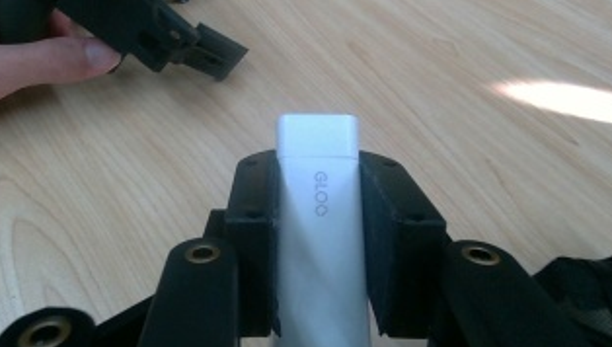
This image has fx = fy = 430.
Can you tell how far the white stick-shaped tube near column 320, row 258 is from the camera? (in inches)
3.6
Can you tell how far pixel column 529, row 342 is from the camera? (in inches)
2.2
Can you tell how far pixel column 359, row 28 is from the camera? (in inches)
11.9
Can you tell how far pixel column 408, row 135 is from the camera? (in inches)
9.9
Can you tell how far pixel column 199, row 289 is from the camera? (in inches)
2.5
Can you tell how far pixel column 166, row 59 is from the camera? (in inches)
7.7
